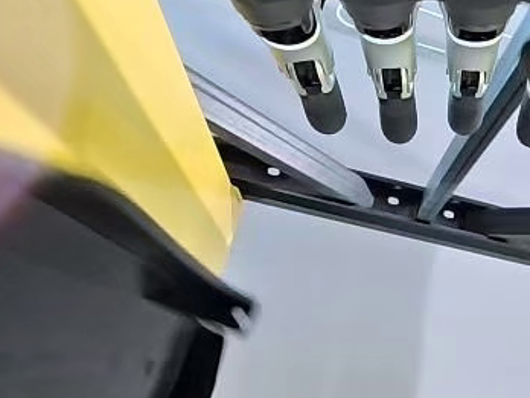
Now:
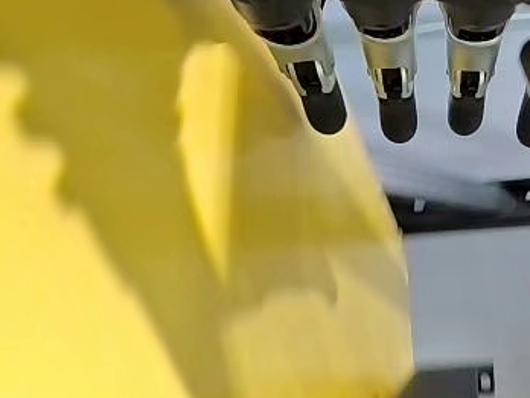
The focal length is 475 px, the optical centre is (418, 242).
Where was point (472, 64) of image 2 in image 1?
on the gripper
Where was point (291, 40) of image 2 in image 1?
on the gripper
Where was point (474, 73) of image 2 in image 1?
on the gripper
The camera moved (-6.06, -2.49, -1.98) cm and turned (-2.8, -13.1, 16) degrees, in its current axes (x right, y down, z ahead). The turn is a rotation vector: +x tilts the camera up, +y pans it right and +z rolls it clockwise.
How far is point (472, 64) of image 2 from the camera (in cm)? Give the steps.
In image 1: it moves with the camera, so can't triangulate
Depth ≈ 15.8 cm
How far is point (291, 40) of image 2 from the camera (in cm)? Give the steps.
In image 1: it moves with the camera, so can't triangulate
Depth ≈ 12.6 cm
